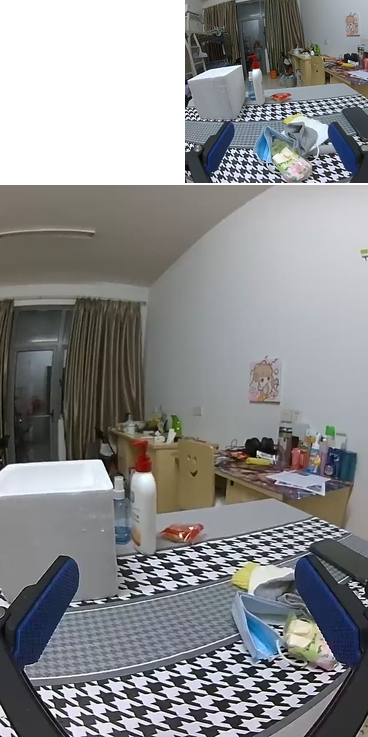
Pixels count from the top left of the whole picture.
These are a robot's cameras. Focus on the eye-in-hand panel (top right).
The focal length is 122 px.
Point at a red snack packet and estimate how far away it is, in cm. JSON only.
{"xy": [280, 96], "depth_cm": 50.4}
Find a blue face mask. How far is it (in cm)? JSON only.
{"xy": [263, 145], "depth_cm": 25.1}
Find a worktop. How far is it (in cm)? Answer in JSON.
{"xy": [244, 170], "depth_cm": 20.8}
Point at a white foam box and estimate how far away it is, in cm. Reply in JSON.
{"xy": [217, 91], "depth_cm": 35.5}
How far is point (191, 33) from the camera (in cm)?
157.3
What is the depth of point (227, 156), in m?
0.241
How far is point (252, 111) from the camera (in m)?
0.445
